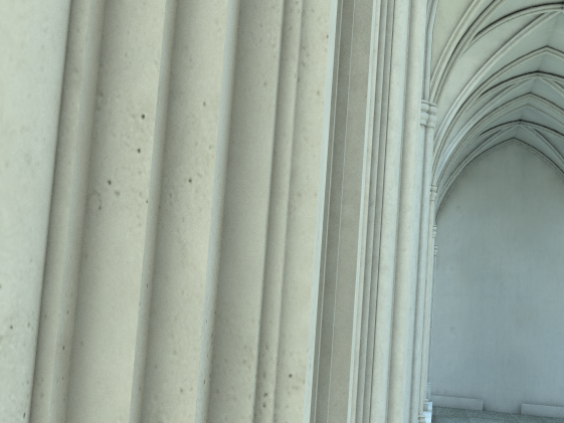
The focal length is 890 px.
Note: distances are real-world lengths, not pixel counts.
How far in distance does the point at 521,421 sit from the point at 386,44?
761 inches

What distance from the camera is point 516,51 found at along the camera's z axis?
1801cm

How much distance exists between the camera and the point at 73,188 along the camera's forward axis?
0.68 m

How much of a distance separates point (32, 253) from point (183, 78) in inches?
7.8

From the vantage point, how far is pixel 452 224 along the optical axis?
26275 mm

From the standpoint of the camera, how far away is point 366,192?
14.5ft

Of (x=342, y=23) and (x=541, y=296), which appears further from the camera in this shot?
(x=541, y=296)

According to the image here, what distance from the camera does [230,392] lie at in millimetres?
740

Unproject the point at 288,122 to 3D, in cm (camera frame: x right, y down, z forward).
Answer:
(0, -8, 78)

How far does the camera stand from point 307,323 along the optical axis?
0.77 metres

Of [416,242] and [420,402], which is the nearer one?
[416,242]

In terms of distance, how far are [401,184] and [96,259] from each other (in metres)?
4.00

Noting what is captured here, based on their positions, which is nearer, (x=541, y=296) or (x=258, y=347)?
(x=258, y=347)

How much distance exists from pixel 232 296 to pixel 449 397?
84.1 feet

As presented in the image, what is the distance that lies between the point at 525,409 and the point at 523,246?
14.9ft

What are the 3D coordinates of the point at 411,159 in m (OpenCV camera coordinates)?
(0.66, -0.27, 4.64)

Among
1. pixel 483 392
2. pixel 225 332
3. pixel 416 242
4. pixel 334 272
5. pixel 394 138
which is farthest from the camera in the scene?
pixel 483 392

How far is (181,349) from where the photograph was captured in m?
0.71

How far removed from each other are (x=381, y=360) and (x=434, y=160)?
14453mm

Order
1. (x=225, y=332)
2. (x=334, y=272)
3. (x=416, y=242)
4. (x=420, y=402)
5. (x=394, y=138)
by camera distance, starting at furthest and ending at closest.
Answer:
(x=420, y=402) > (x=416, y=242) > (x=394, y=138) > (x=334, y=272) > (x=225, y=332)

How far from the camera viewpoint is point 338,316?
1.17m

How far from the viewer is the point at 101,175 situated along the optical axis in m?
0.71

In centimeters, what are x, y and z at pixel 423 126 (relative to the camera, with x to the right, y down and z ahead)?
(144, -87, 926)
